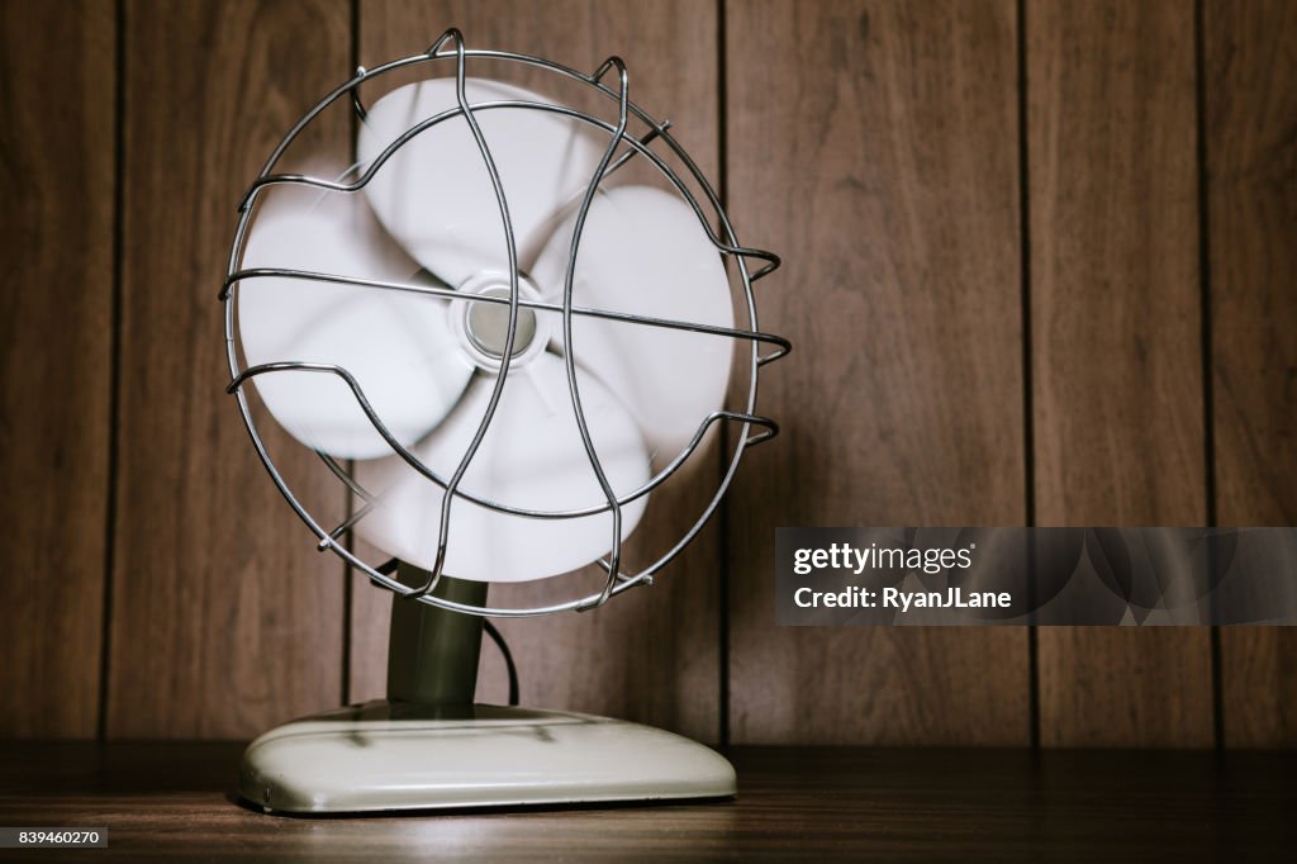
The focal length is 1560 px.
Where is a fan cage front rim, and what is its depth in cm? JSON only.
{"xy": [685, 193], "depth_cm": 74.4}
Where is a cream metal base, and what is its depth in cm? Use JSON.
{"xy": [473, 759], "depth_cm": 68.8}
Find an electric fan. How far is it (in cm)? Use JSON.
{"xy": [488, 407], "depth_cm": 67.6}
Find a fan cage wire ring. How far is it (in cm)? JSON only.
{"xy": [569, 311], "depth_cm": 66.9}
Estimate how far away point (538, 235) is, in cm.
71.7
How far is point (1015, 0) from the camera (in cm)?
103.6
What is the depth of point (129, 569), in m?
0.987
